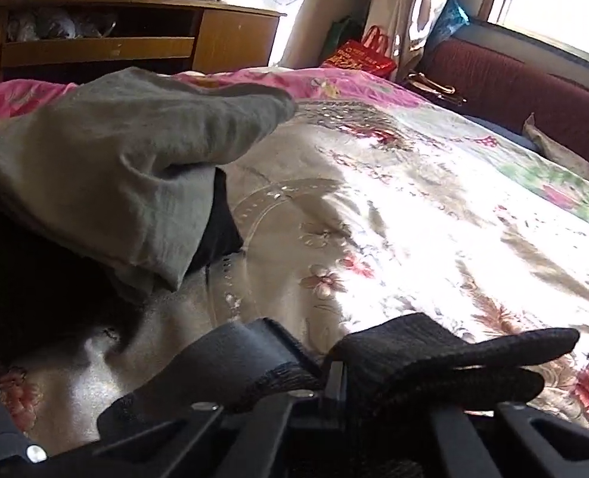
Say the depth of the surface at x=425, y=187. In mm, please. 620 mm.
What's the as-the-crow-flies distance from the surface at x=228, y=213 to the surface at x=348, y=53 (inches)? 86.7 in.
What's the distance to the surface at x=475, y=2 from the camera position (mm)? 2060 mm.
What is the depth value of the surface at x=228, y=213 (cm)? 37.8 cm.
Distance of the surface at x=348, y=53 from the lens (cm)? 230.6 cm.
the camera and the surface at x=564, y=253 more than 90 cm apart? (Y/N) N.
